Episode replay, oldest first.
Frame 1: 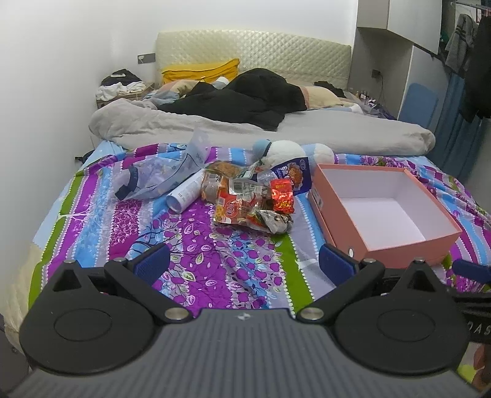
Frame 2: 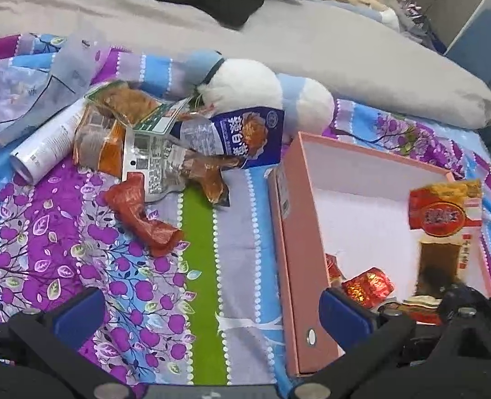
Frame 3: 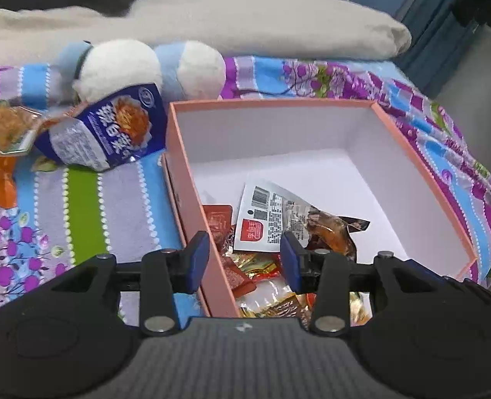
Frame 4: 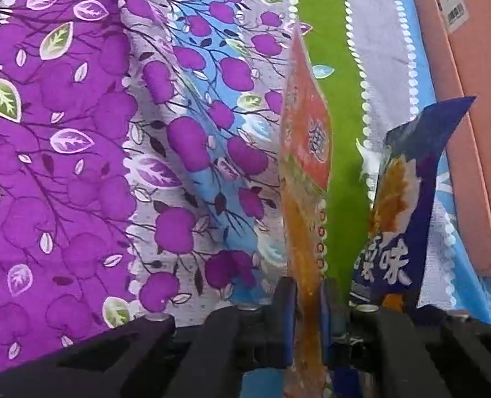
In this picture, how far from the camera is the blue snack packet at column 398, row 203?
6.6 inches
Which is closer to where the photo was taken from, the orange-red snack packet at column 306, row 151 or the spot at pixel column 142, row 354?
the spot at pixel column 142, row 354
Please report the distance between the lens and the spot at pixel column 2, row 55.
8.0 inches
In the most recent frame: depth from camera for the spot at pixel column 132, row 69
8.6 inches
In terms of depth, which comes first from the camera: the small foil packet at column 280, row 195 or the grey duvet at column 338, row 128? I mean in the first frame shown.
the small foil packet
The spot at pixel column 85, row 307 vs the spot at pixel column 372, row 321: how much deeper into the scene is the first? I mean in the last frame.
3.0 inches
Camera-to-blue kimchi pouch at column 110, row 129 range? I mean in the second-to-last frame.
13.5 inches
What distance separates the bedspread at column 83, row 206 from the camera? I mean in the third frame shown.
13.0 inches
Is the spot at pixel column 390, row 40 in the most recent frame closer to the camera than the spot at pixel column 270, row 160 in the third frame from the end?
yes
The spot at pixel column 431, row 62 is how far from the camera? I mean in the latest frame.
13.5 inches
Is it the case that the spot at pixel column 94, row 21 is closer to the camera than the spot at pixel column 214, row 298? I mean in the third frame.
no
